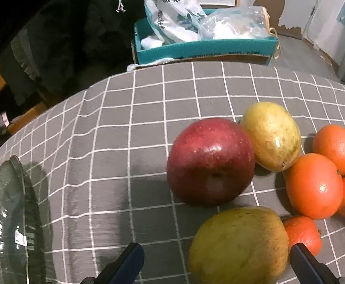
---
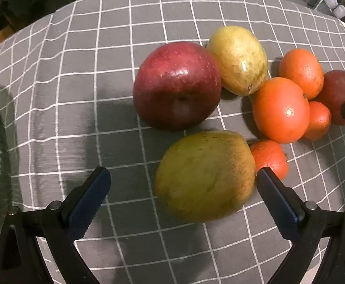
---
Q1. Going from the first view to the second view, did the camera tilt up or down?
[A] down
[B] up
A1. A

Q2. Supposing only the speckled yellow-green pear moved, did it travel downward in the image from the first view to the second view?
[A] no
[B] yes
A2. A

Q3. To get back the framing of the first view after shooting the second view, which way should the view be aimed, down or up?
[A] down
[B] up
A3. B

